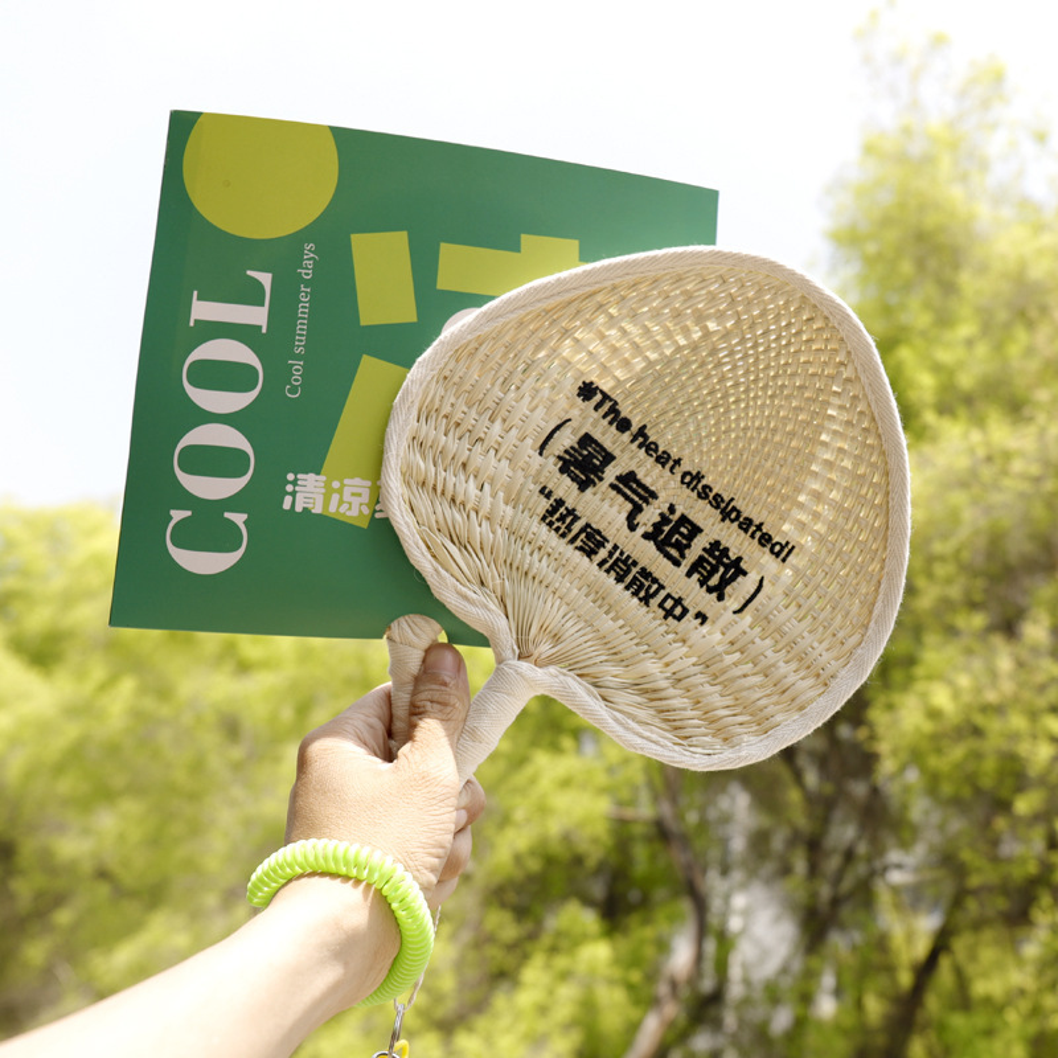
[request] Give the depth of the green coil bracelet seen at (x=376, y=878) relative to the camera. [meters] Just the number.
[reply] 0.542
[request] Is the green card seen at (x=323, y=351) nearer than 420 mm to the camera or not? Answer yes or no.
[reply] No
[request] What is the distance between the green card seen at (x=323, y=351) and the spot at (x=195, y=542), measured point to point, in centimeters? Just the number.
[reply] 11.0
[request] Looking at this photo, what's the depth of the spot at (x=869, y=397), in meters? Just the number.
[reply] 0.640
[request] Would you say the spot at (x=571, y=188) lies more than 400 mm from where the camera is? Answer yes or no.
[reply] Yes
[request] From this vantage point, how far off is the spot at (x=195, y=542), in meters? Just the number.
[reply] 0.643
